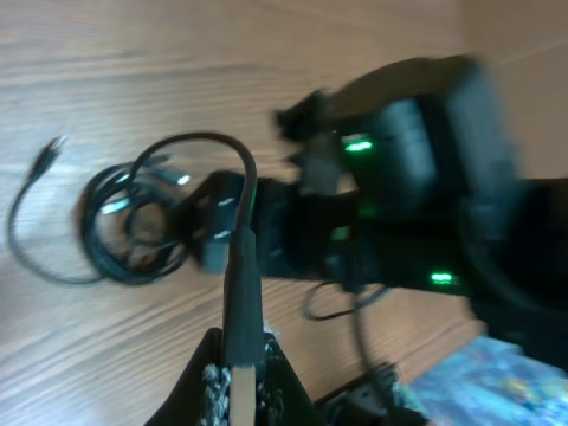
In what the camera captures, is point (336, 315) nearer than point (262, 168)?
No

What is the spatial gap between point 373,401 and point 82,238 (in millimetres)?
445

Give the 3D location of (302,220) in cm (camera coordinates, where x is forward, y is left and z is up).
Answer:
(25.6, -1.1, -0.5)

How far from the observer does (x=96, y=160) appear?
0.384 m

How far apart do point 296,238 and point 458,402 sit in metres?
1.028

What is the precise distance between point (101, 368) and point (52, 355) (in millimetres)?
50

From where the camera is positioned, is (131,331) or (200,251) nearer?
(200,251)

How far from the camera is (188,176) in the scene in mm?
452

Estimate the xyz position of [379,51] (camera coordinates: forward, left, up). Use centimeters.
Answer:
(70.3, -16.8, 28.9)

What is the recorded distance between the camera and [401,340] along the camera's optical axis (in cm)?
70.2

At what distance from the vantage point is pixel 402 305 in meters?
0.710

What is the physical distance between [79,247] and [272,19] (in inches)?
15.98

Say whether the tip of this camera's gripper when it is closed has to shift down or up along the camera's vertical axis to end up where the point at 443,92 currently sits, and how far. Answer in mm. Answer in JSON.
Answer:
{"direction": "up", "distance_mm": 81}

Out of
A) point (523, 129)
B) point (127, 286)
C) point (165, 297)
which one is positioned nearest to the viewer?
point (127, 286)

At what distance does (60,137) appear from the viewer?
0.363m

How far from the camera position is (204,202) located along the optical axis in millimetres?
251

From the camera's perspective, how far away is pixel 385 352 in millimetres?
672

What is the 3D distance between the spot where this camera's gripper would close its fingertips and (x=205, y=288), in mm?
379

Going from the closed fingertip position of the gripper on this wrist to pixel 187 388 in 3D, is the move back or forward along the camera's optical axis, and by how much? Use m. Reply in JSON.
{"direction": "back", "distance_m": 0.031}

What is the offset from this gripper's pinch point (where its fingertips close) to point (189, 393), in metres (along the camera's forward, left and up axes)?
(-0.032, 0.006, 0.004)

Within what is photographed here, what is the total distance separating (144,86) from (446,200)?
36.0cm

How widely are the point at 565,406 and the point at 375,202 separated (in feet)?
3.141

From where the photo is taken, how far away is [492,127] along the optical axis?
173 mm

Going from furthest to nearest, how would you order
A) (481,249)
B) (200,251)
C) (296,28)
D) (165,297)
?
1. (296,28)
2. (165,297)
3. (200,251)
4. (481,249)

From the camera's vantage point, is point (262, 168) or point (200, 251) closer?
point (200, 251)

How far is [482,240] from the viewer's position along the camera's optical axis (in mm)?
178

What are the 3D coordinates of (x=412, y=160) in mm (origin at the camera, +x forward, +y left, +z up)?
(175, -56, 23)
